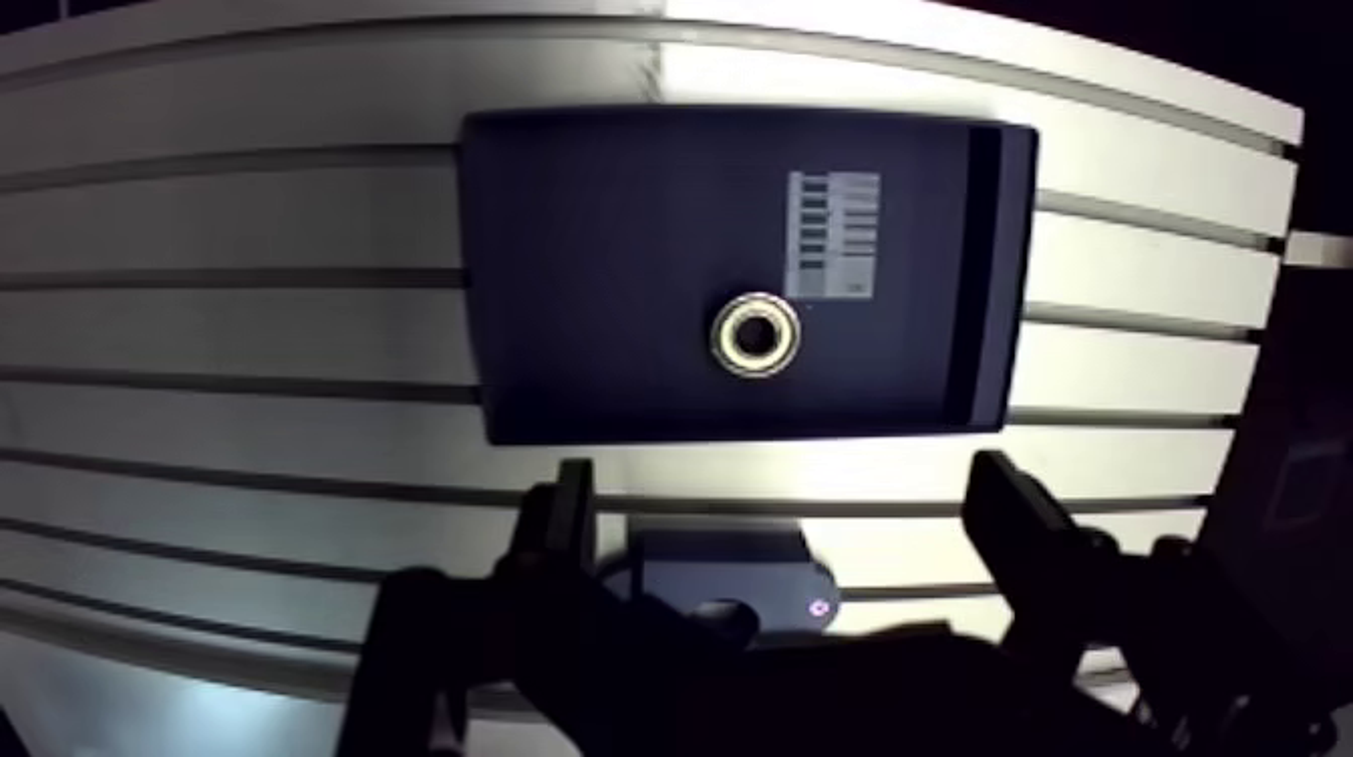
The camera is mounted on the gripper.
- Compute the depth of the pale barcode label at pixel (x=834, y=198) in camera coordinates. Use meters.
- I'd say 0.283 meters.
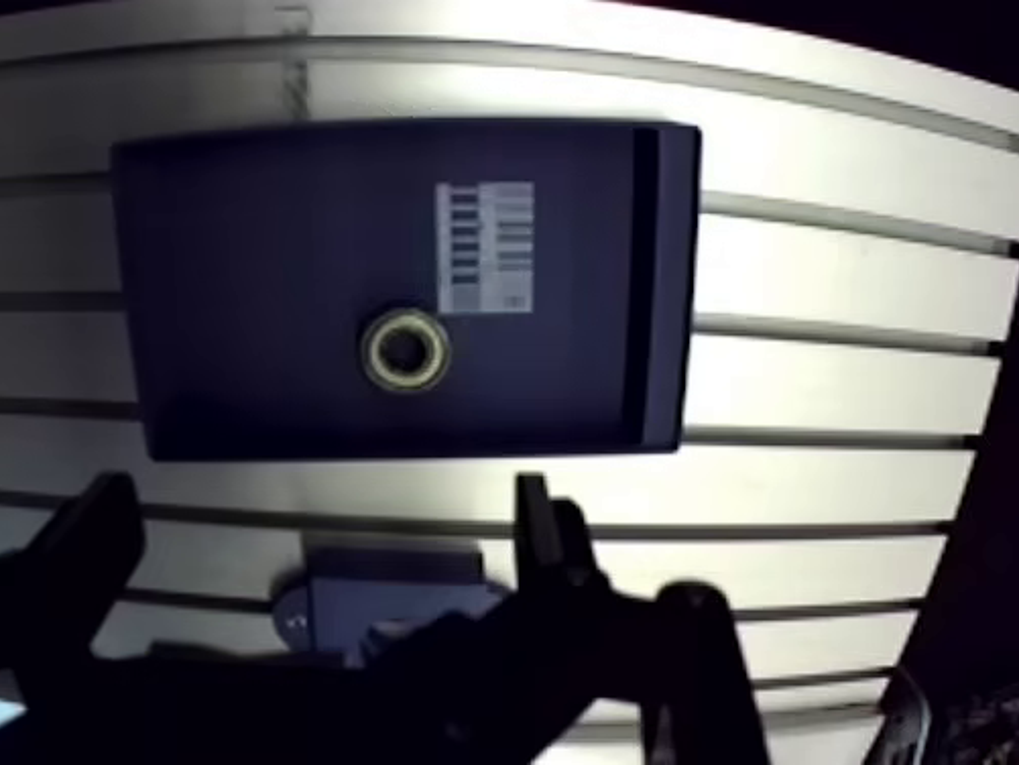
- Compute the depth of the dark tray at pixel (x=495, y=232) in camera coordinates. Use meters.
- I'd say 0.286 meters.
